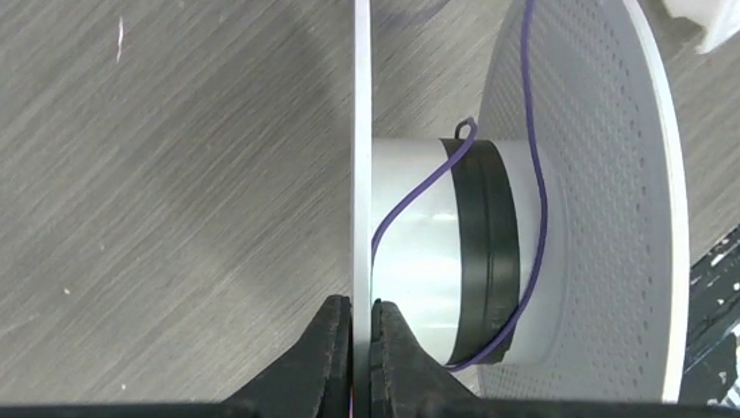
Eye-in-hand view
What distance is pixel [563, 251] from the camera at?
6.6 in, roughly.

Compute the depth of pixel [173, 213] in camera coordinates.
14.5 in, roughly.

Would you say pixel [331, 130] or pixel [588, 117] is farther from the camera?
It's pixel [331, 130].

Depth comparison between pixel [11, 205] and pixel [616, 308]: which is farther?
I think pixel [11, 205].

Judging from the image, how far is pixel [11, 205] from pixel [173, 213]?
~3.8 in

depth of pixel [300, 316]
Pixel [300, 316] sits about 15.4 in away.

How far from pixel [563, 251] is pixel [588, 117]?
roughly 1.5 in

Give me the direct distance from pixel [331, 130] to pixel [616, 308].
Somewhere around 10.3 in.

